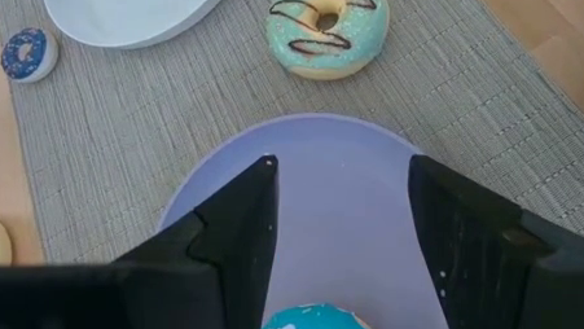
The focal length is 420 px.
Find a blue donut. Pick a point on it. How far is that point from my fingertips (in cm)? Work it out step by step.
Where the fingertips would meet: at (353, 181), depth: about 10.9 cm
Blue donut: at (26, 47), depth: about 35.9 cm
Ahead = object depth - fingertip depth = 35.9 - 10.9 = 25.0 cm
Right of the fingertips: about -25.6 cm
Down from the fingertips: about -7.2 cm
Straight-line distance = sqrt(ahead^2 + right^2 + down^2) = sqrt(25.0^2 + (-25.6)^2 + (-7.2)^2) = 36.5 cm
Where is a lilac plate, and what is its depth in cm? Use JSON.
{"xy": [348, 263], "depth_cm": 25.0}
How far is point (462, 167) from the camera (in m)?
0.255
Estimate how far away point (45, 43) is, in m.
0.356
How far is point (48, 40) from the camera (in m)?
0.359
